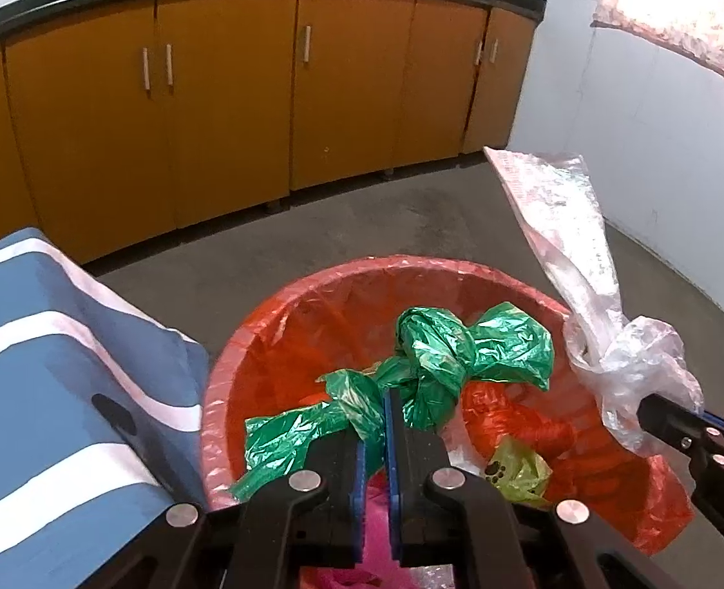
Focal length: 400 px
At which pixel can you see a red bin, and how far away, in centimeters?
(314, 296), 27.4 cm
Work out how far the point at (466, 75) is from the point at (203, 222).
Approximately 111.0 cm
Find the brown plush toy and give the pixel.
I can't find the brown plush toy in this picture.
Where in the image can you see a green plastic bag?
(443, 361)
